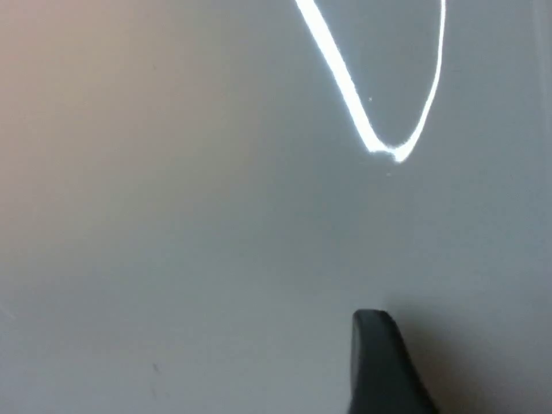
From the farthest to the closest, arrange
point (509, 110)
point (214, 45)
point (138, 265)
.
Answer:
1. point (138, 265)
2. point (214, 45)
3. point (509, 110)

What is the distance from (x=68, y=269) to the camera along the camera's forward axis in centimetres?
16.1

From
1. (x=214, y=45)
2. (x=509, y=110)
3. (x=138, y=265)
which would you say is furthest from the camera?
(x=138, y=265)

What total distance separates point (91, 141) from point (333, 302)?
82 millimetres

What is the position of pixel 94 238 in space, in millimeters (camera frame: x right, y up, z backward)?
(-54, -9, -154)

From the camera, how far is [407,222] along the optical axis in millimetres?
114

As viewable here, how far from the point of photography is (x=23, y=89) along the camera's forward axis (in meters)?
0.15

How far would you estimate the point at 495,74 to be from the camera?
10.3 centimetres

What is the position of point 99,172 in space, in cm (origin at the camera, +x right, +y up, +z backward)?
(-5.1, 1.0, -14.9)

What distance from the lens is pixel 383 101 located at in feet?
0.37

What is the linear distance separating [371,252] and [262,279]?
0.03m

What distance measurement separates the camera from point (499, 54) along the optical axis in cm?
10.2

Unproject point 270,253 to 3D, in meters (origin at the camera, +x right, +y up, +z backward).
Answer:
(-0.001, -0.012, -0.129)

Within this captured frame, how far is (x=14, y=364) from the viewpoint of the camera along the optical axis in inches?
6.99

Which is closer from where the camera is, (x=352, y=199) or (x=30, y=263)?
(x=352, y=199)

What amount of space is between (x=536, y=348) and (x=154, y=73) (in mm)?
108

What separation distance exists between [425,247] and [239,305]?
2.01 inches

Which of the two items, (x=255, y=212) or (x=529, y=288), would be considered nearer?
(x=529, y=288)

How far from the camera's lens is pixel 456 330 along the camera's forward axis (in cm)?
11.3

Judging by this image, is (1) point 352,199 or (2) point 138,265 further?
(2) point 138,265

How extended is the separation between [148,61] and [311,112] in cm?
4.7

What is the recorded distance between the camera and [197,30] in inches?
4.97
